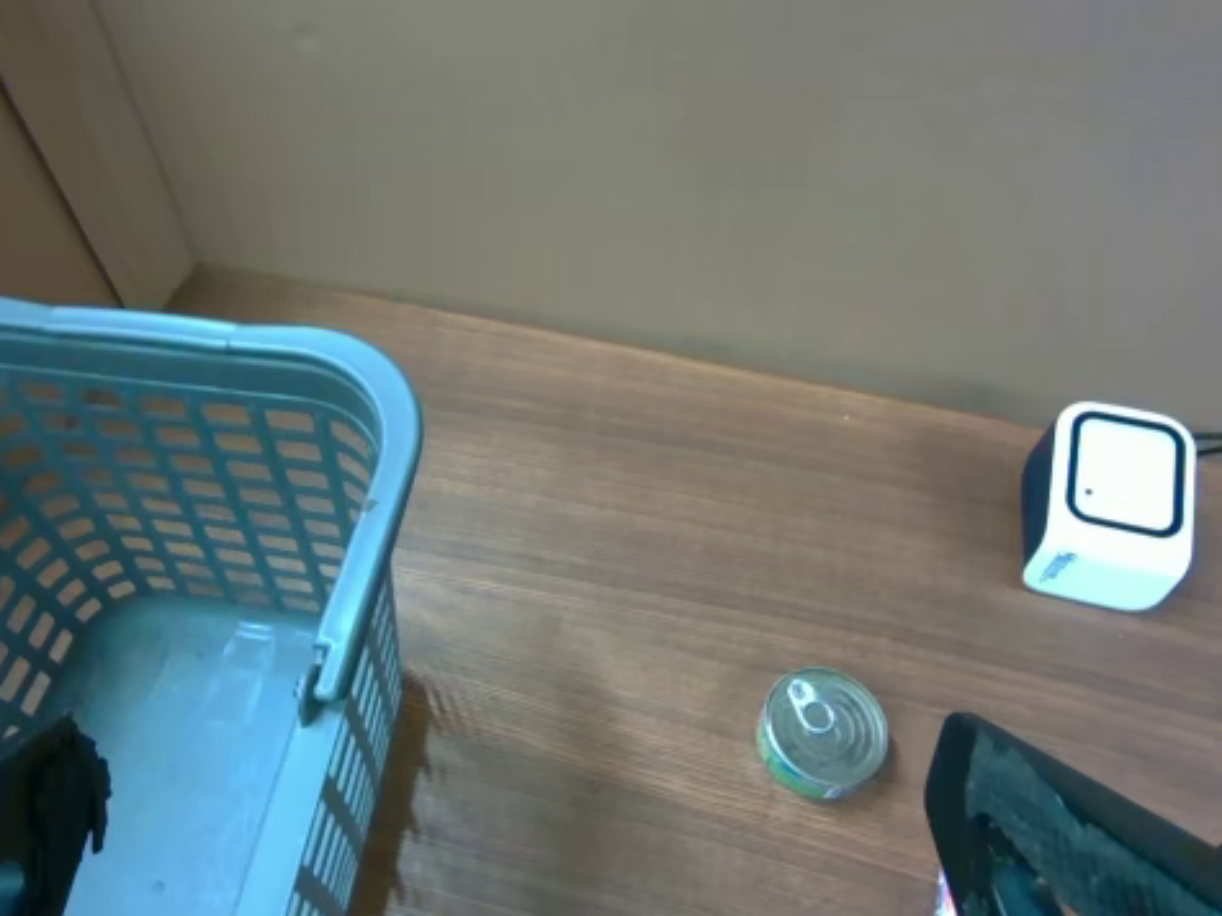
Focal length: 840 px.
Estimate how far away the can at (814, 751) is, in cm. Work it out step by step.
True size: about 7.9 cm
Edge pixels: (795, 790), (850, 680)
Size in the image = sqrt((850 - 795)^2 + (790 - 680)^2) = 123 px
Depth = focal length * true size / size in the image = 840 * 7.9 / 123 = 54.0 cm
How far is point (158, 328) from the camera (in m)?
0.402
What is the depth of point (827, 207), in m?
0.619
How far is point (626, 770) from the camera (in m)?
0.544
